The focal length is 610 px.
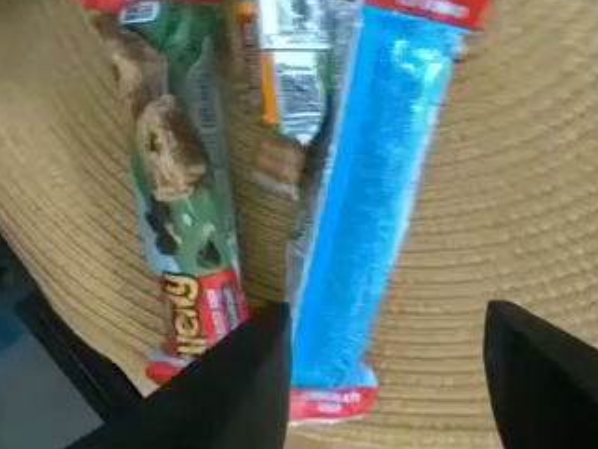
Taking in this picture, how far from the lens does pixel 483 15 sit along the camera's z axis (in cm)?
15.9

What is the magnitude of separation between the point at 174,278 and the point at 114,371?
0.06 m

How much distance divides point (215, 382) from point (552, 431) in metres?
0.04

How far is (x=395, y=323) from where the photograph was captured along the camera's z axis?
0.615ft

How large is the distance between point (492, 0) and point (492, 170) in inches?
1.81

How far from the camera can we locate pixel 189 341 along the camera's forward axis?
187mm

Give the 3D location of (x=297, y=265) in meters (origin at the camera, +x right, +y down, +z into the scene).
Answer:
(0.000, 0.012, 0.172)

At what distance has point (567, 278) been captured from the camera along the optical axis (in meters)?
0.17

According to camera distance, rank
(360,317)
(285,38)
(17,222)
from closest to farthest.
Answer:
1. (285,38)
2. (360,317)
3. (17,222)

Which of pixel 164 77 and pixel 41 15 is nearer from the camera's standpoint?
pixel 164 77

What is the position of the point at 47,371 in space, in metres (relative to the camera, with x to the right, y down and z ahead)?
(-0.094, 0.055, 0.231)

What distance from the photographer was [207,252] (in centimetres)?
17.6

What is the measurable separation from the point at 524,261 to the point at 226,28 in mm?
108

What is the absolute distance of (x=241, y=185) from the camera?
195mm

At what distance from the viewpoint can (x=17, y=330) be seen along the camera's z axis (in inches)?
8.81

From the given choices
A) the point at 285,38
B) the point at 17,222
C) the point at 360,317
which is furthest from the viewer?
the point at 17,222

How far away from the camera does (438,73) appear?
0.16 metres

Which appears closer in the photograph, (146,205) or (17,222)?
(146,205)

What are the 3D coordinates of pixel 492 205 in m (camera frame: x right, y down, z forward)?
(0.056, -0.005, 0.171)

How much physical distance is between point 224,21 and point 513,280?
0.11 meters

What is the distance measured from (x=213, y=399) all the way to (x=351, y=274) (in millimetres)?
102

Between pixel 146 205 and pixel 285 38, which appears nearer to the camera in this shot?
pixel 285 38

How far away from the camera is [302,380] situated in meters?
0.18
